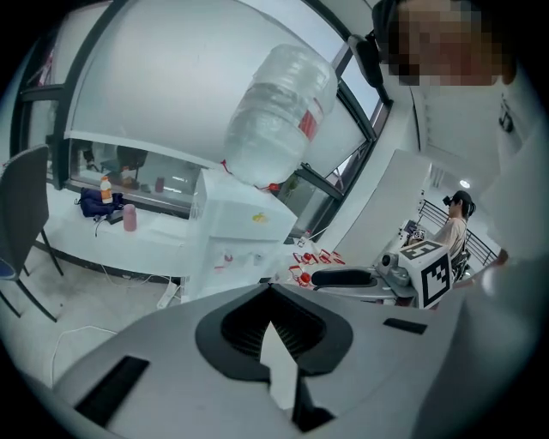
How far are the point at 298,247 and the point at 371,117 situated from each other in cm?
179.4

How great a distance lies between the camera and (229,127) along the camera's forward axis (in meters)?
0.306

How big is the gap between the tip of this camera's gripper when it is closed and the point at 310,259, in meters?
0.948

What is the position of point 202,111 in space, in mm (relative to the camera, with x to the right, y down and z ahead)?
(-413, -628, 579)

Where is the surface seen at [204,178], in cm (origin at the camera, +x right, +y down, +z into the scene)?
(-19.1, -11.1, 32.9)

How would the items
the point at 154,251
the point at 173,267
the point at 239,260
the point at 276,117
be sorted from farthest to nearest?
the point at 173,267 > the point at 154,251 > the point at 239,260 > the point at 276,117

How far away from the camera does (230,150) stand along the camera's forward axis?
12.17 inches

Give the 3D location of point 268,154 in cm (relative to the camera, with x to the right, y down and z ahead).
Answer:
(-1.1, -16.1, 30.7)

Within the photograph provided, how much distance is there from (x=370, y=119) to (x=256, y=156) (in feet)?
5.904

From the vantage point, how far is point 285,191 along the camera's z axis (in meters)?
1.258

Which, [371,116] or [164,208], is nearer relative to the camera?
[164,208]

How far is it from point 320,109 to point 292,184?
96.2 centimetres

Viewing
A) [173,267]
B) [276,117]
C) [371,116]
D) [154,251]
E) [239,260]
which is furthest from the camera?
[371,116]

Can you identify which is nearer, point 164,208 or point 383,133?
point 164,208

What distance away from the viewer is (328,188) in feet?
4.179

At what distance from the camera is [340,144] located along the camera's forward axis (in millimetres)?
1203

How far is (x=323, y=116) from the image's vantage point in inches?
12.68

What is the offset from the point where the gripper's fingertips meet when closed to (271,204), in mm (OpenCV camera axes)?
(-13, -93, 257)

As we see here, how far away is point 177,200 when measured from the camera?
2.786 ft

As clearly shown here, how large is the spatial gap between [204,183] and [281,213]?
0.222 m

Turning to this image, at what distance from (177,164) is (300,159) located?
31.87 inches

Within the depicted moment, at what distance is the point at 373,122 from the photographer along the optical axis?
1151 millimetres

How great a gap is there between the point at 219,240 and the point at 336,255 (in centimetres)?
132.3

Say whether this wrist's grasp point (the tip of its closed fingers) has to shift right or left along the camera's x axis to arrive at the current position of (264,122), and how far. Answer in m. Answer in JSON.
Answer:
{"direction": "left", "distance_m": 0.028}

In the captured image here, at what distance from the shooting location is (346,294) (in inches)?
5.01

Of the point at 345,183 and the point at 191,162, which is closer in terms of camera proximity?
the point at 191,162

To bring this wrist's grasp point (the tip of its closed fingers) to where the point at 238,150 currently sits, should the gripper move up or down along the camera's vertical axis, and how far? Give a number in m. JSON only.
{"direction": "up", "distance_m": 0.225}
